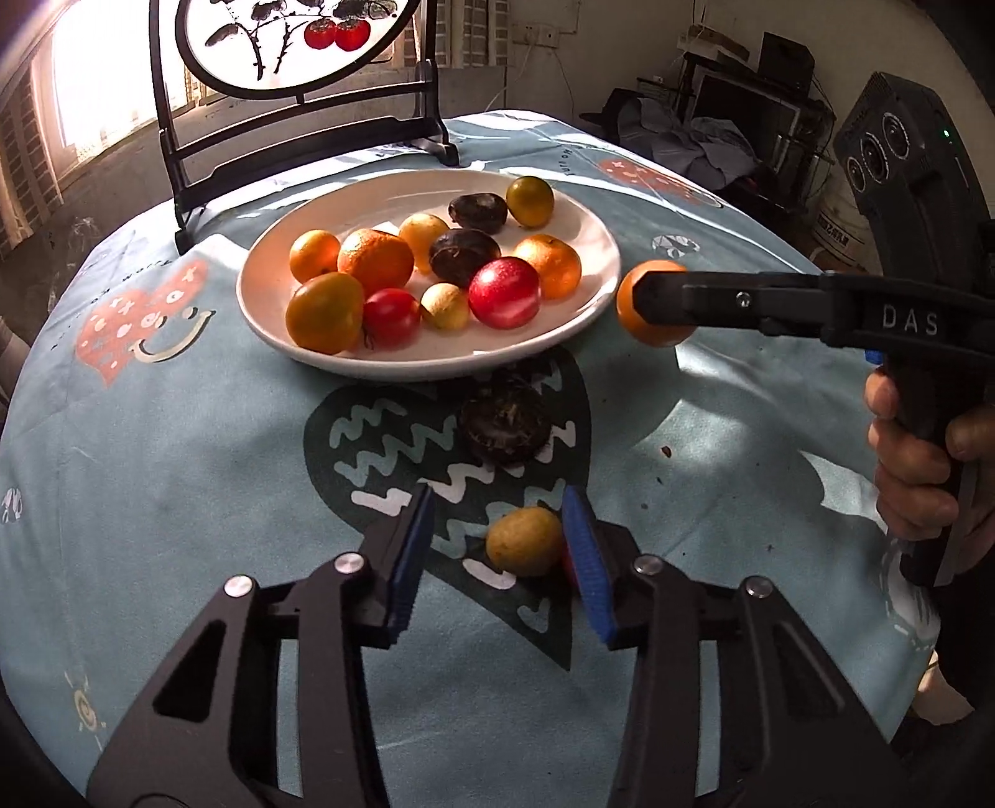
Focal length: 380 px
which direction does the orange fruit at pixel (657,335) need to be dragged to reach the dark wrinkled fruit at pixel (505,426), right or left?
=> left
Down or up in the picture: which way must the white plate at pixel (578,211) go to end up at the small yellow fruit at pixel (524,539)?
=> down
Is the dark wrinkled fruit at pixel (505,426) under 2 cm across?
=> no
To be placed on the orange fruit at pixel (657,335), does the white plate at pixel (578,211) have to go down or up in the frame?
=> down
